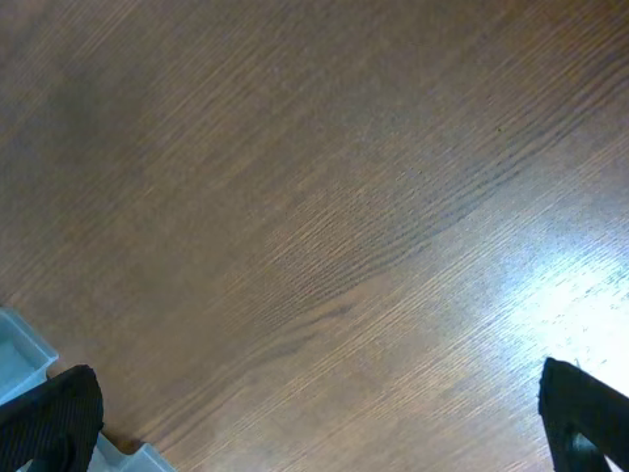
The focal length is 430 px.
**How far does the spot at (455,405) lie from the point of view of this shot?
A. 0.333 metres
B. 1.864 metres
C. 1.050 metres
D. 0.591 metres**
A. 0.333 metres

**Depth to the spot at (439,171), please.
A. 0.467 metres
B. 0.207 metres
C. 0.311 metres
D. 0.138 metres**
C. 0.311 metres

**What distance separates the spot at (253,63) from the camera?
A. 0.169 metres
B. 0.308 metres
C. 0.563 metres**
B. 0.308 metres

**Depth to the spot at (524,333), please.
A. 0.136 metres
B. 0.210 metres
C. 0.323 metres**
C. 0.323 metres

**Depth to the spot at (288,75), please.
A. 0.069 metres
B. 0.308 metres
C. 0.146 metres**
B. 0.308 metres

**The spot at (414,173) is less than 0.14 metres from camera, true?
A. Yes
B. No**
B. No

